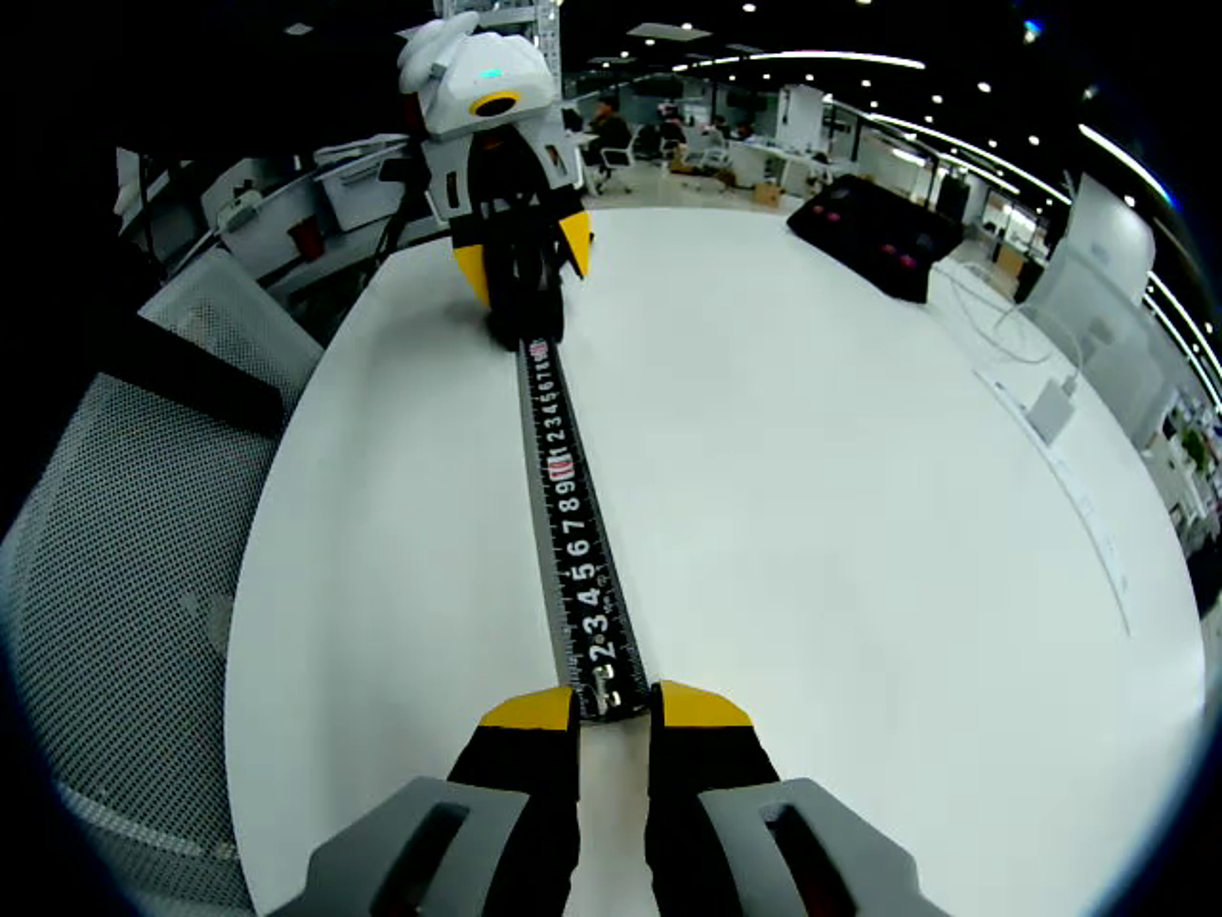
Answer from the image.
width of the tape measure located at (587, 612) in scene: 3 cm
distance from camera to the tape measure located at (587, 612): 14 cm
